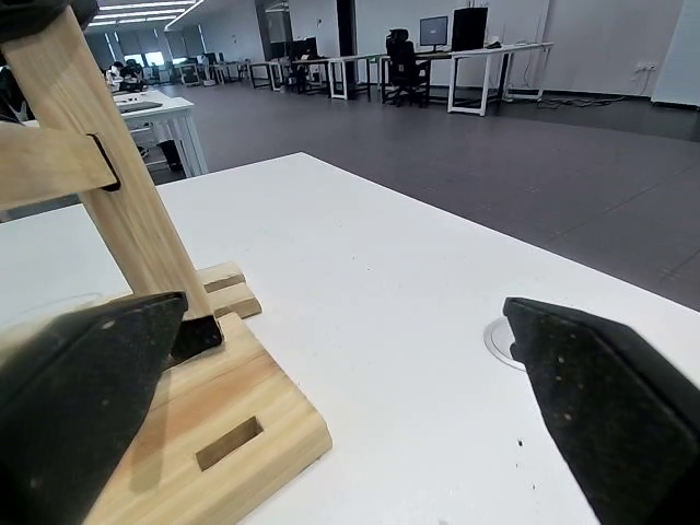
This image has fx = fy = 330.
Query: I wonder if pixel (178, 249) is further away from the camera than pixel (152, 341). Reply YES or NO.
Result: YES
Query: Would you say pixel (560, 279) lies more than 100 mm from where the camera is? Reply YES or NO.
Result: YES
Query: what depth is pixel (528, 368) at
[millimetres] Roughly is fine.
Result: 84 mm
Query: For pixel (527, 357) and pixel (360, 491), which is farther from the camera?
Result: Pixel (360, 491)
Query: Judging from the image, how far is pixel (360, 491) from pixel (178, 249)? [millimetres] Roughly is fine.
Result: 177 mm
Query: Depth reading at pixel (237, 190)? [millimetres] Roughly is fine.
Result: 597 mm
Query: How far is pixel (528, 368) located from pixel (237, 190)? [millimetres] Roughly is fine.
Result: 598 mm
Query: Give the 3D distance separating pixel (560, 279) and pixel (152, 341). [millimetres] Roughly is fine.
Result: 338 mm
